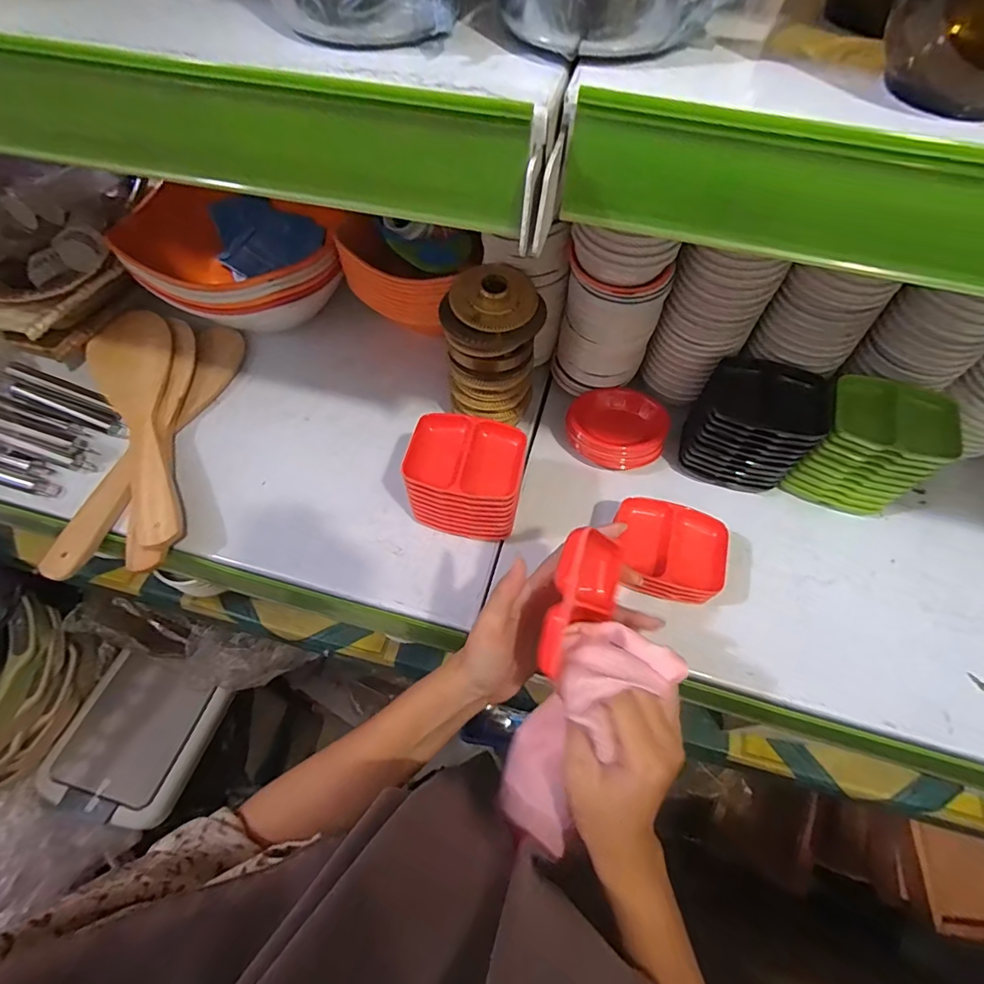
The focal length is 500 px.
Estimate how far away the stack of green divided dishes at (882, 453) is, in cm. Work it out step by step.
Opposite edges: (779, 486), (957, 408)
Actual span parallel to the image plane ≈ 18.6 cm
Span in the image = sqrt((957 - 779)^2 + (486 - 408)^2) = 194 px
Distance from the camera = focal length * actual span / span in the image = 500 * 18.6 / 194 = 47.9 cm
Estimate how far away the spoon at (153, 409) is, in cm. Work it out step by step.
Opposite edges: (131, 311), (72, 576)
Actual span parallel to the image plane ≈ 28.8 cm
Span in the image = sqrt((131 - 72)^2 + (576 - 311)^2) = 271 px
Distance from the camera = focal length * actual span / span in the image = 500 * 28.8 / 271 = 53.1 cm
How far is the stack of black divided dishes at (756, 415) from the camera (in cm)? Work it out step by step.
Opposite edges: (691, 406), (821, 441)
Actual span parallel to the image plane ≈ 13.0 cm
Span in the image = sqrt((821 - 691)^2 + (441 - 406)^2) = 135 px
Distance from the camera = focal length * actual span / span in the image = 500 * 13.0 / 135 = 48.1 cm
